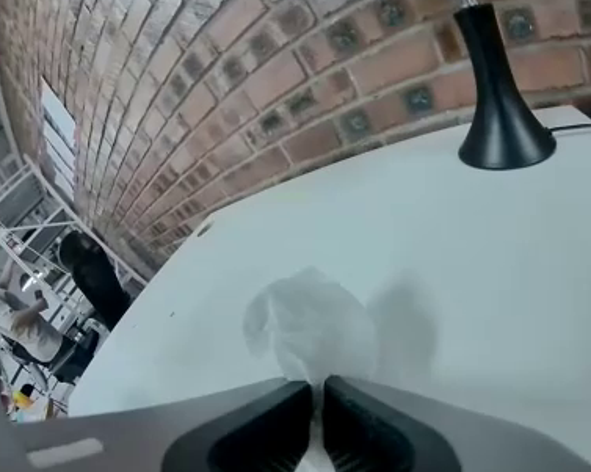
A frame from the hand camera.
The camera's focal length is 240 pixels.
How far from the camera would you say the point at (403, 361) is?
It's about 10.3 cm away.

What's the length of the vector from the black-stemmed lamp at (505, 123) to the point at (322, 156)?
I'd say 30.1 cm.

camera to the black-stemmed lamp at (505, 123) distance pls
It's roughly 15.3 cm from the lens.

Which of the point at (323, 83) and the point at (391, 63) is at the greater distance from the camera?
That's the point at (323, 83).

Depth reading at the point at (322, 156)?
The camera is 42.1 cm from the point at (322, 156).

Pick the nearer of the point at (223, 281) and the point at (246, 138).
The point at (223, 281), by the look of it.

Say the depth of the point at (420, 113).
29.3 cm or so.

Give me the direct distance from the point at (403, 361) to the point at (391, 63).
It comes to 34.7 cm.

